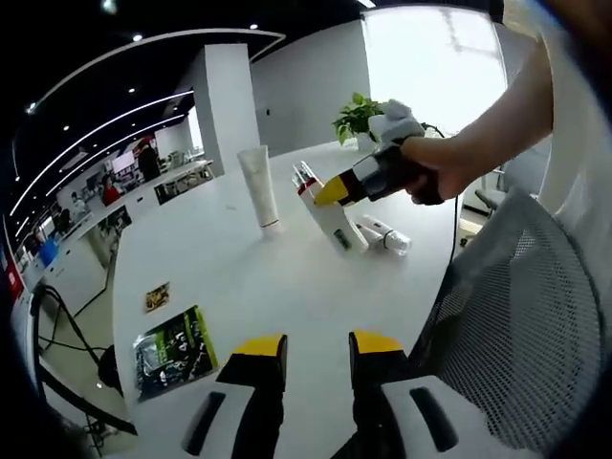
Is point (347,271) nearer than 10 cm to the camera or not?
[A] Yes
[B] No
[B] No
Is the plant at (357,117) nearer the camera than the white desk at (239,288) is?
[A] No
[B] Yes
[A] No
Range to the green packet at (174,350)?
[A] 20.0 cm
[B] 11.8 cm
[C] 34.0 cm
[A] 20.0 cm
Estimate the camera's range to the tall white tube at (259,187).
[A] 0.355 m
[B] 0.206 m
[A] 0.355 m
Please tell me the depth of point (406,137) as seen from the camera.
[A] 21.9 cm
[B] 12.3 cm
[A] 21.9 cm
